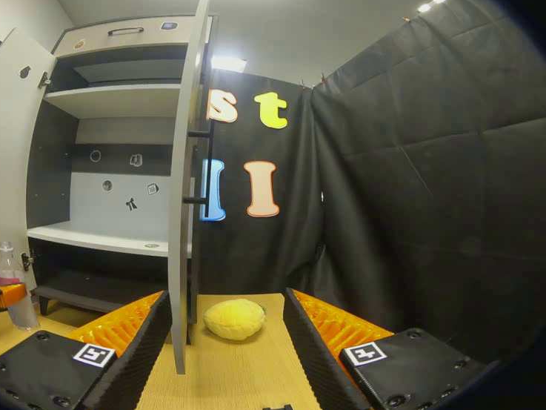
Let me know the depth of the spot at pixel 215,234.
1) 563 millimeters
2) 1023 millimeters
-> 2
Estimate the camera's range to the spot at pixel 59,168.
1) 562 millimeters
2) 1148 millimeters
-> 1
Roughly how far is the spot at pixel 215,234 from the spot at pixel 335,87 in the actual scene?
1) 1544 millimeters
2) 1030 millimeters
-> 2
